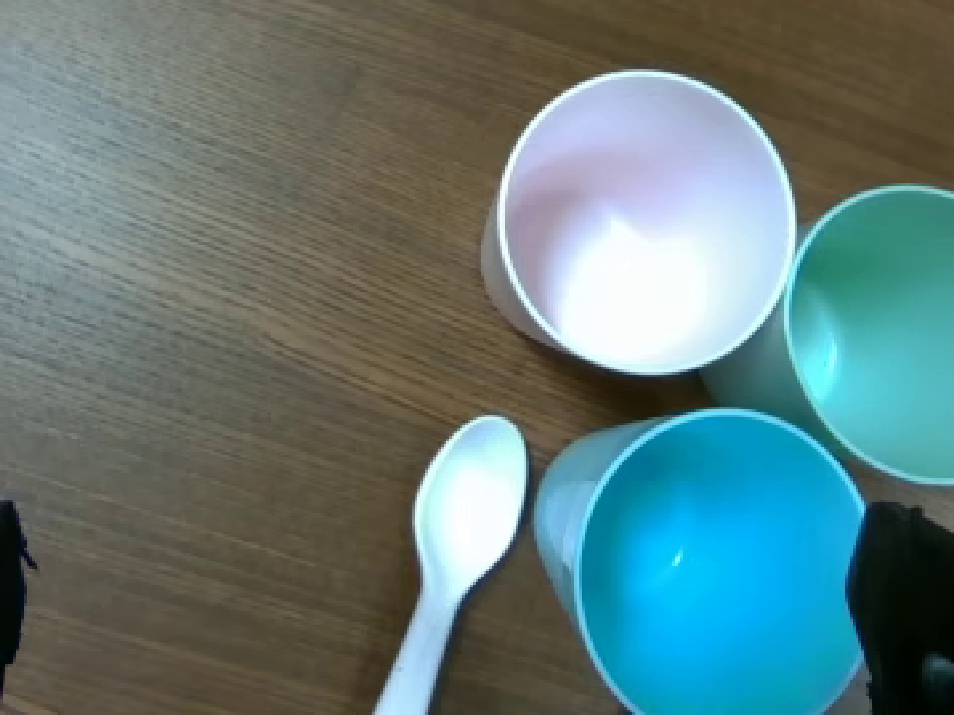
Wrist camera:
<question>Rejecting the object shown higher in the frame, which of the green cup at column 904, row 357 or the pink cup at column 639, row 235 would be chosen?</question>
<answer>the green cup</answer>
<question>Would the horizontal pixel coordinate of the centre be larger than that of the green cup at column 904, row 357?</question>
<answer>no</answer>
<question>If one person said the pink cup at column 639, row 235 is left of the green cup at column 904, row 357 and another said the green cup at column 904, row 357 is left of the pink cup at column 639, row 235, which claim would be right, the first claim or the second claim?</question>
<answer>the first claim</answer>
